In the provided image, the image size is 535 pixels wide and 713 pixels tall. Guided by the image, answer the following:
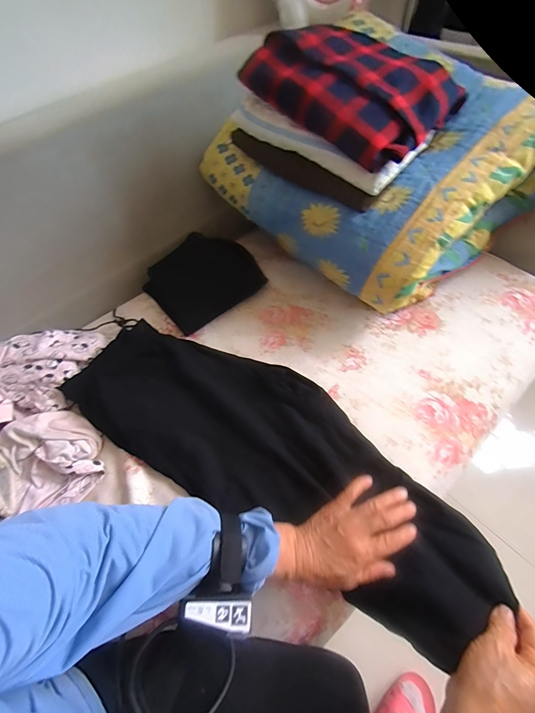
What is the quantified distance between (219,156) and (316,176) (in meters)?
0.244

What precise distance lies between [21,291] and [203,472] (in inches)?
21.10

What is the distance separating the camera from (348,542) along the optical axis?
0.362 metres

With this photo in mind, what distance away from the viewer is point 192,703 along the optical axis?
32.1 cm

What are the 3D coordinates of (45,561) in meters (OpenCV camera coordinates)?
(-0.161, 0.148, 0.239)

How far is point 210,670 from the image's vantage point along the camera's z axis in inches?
13.57

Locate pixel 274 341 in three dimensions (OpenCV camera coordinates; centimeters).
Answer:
(1.3, -2.8, 62.7)

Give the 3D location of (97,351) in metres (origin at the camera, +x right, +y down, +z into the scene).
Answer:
(-0.320, -0.009, 0.621)

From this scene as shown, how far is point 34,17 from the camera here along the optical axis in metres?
0.448

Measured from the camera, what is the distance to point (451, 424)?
0.507m

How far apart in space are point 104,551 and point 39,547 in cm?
5.3

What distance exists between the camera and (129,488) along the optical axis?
0.494 metres

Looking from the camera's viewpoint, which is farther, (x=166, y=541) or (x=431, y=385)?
(x=431, y=385)

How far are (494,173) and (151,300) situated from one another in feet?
2.214

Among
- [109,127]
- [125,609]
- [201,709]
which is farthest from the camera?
[109,127]

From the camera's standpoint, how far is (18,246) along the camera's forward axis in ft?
2.024

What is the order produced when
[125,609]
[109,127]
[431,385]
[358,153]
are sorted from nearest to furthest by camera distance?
1. [125,609]
2. [358,153]
3. [431,385]
4. [109,127]

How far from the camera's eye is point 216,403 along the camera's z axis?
0.541 metres

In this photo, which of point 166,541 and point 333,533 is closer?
point 166,541

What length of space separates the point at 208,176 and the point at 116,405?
506mm

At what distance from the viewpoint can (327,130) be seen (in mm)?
480

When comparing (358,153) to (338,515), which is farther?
(358,153)

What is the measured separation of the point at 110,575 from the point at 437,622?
0.340m
